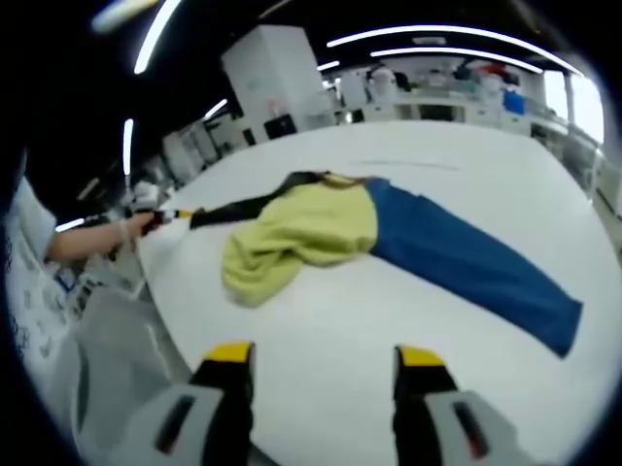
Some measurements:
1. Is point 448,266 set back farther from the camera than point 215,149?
No.
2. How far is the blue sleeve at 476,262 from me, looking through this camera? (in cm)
~19.1 centimeters.
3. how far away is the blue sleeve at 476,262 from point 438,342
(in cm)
~11.1 centimeters.
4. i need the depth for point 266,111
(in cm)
~238.6 centimeters.
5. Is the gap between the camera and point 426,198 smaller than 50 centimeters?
Yes.
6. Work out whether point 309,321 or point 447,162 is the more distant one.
Point 447,162.
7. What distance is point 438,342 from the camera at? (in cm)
~15.3 centimeters.
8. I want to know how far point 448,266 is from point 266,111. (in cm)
~312.1 centimeters.
